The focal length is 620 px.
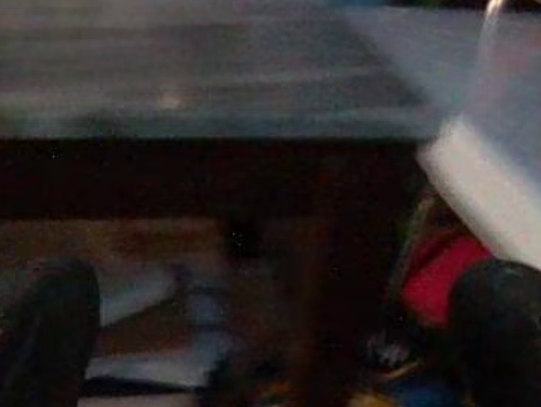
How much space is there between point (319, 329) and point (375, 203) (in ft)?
0.398

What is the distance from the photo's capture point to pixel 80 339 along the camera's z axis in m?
0.088

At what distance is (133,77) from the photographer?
1.469ft

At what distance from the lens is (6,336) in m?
0.067

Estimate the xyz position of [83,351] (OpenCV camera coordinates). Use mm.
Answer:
(-28, 22, 89)

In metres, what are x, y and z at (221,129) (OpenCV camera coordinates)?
(-0.032, -0.047, 0.403)

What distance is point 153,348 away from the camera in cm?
82.6

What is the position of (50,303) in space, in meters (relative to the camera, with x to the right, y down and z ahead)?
(-0.028, 0.013, 0.078)

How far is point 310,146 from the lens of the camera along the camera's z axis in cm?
42.0

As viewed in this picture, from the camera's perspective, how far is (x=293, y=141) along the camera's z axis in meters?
0.416

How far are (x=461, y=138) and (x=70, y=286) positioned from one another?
0.347 metres

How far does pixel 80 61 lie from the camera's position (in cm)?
46.7

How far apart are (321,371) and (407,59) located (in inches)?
10.98

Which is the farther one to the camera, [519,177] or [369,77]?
[369,77]

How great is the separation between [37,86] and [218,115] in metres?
0.126

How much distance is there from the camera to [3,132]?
14.80 inches

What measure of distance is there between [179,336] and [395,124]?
0.531 m

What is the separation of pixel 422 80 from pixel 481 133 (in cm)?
11.7

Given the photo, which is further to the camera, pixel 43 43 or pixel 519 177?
pixel 43 43

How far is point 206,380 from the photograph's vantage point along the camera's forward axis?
84.2cm
